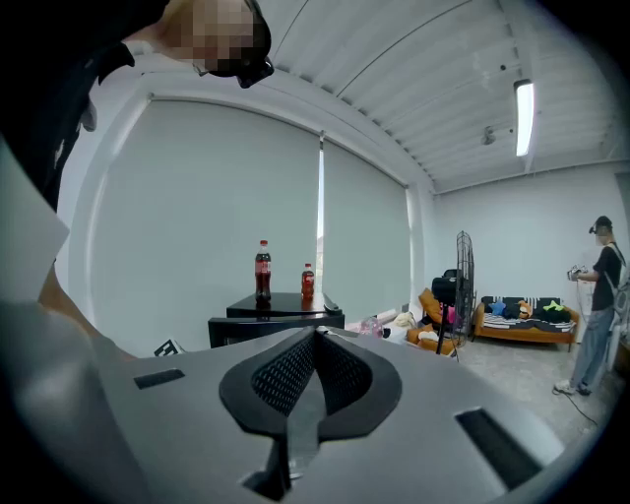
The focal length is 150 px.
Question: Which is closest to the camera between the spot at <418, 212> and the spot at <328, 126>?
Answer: The spot at <328, 126>.

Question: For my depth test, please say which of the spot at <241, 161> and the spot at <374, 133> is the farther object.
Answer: The spot at <374, 133>.

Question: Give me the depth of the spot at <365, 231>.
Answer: 1.54m.

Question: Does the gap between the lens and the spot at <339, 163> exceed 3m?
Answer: No.

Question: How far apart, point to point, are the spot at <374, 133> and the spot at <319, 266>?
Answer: 1.64m.

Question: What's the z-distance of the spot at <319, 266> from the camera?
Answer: 1.23m.

